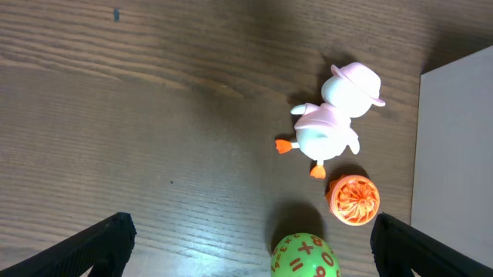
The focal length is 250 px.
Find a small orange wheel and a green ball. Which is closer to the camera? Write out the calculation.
Small orange wheel: pixel (353, 196), depth ≈ 25.7 cm
Green ball: pixel (303, 256), depth ≈ 22.0 cm
Comparison: 22.0 < 25.7
Closer to the camera: green ball
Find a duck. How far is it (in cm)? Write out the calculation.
Pixel: (326, 134)
Edges: (307, 155), (369, 68)
Size in the image = sqrt((369 - 307)^2 + (155 - 68)^2) = 107 px
Actual size ≈ 10.3 cm
Depth = focal length * actual size / size in the image = 250 * 10.3 / 107 = 24.1 cm
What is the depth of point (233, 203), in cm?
27.4
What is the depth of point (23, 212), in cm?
26.1
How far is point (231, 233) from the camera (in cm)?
27.3
